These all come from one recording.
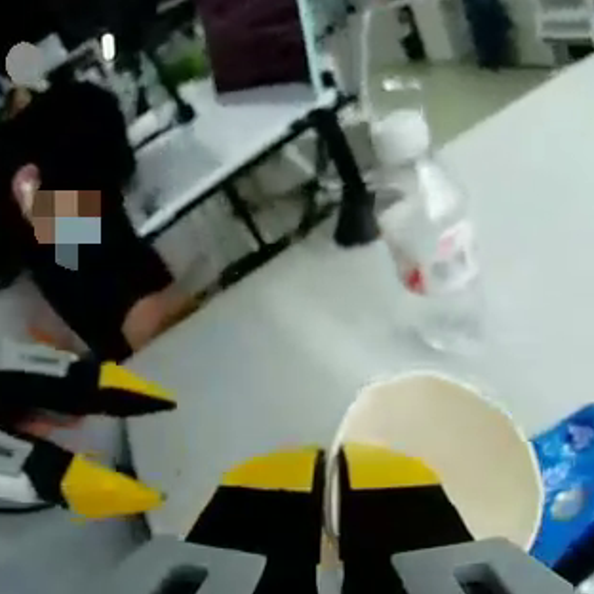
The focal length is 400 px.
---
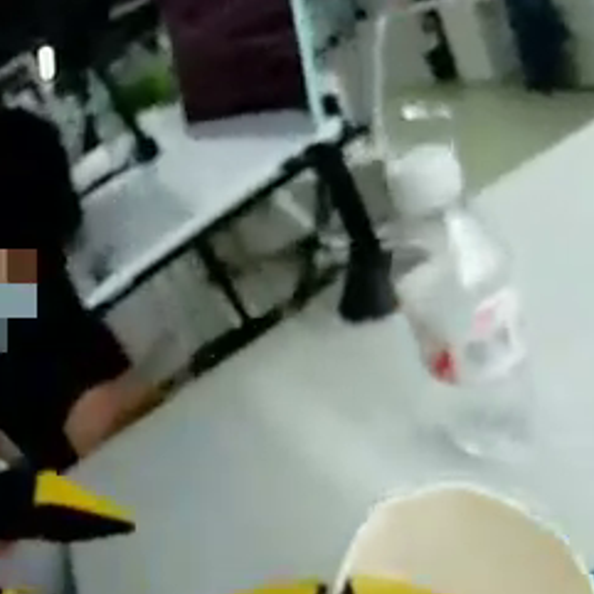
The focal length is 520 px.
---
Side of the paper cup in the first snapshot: right.
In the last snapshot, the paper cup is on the right.
